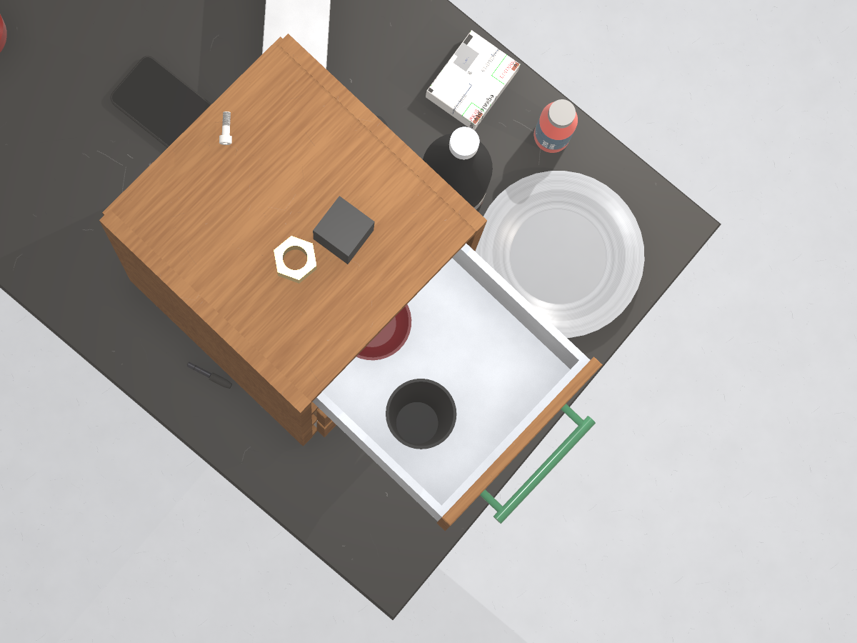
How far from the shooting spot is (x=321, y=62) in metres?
2.328

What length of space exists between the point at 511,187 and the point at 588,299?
0.157m

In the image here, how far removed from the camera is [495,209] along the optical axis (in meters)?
2.354

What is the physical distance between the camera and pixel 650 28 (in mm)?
3322

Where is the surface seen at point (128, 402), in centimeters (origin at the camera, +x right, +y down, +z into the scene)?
(-46.6, 12.6, 318.1)

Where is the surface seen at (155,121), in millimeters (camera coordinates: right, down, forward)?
(-315, -231, 2359)

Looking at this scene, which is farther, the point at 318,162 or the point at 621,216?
the point at 621,216

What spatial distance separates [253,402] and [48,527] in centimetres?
93.5

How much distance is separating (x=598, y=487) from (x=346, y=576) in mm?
971

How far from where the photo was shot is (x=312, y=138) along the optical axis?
203.2 cm

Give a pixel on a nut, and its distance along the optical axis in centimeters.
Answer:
[292,246], 199.4 centimeters

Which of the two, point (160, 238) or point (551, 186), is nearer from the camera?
point (160, 238)

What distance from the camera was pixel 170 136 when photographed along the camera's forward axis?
2.357m

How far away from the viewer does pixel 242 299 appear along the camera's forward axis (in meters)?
2.002

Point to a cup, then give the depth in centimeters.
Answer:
[421,414], 209.4 centimeters

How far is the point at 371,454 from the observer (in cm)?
206.4

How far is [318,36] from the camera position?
2.333 metres

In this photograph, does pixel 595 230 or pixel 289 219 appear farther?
pixel 595 230

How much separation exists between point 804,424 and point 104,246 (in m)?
1.337
